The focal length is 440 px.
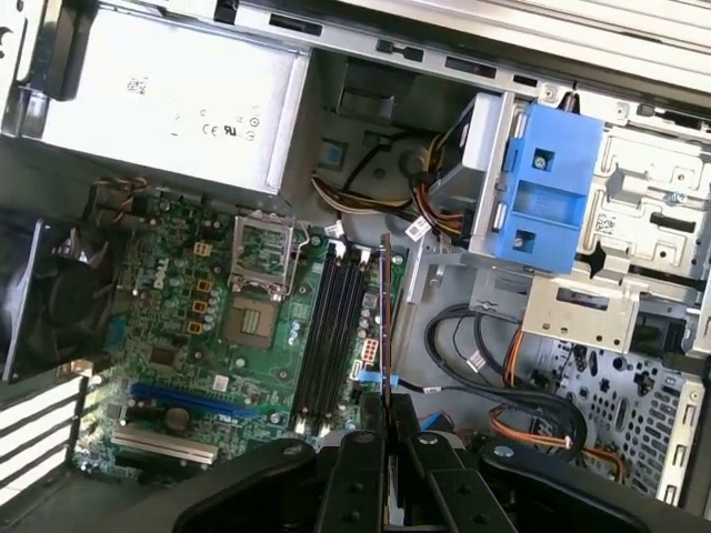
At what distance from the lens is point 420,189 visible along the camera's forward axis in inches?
13.20

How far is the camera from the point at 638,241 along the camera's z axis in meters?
0.236

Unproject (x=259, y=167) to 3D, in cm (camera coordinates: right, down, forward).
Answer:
(-5.1, -5.5, 23.2)

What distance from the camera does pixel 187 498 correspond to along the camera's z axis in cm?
8.6

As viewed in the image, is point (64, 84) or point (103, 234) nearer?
point (64, 84)

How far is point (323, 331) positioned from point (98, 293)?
171 millimetres

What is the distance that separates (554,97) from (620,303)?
0.116m

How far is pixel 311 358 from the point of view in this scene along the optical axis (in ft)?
1.223

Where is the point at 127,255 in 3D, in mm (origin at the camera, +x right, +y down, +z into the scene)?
(-196, -13, 373)

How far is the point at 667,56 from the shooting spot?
0.219 metres

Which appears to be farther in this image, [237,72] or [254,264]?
[254,264]

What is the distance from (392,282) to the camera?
1.244 ft

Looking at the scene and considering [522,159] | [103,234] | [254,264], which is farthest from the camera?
[254,264]

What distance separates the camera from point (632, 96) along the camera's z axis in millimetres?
226

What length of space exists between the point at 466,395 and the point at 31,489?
35.8 centimetres

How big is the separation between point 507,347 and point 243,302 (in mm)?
235

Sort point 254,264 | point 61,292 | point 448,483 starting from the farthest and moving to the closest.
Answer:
point 254,264
point 61,292
point 448,483

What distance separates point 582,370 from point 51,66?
40.0 centimetres

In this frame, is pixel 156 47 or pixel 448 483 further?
pixel 156 47

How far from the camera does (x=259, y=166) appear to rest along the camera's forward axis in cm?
23.2

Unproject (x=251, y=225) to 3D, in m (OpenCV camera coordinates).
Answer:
(-0.089, -0.039, 0.374)

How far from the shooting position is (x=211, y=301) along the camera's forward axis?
36.8 centimetres
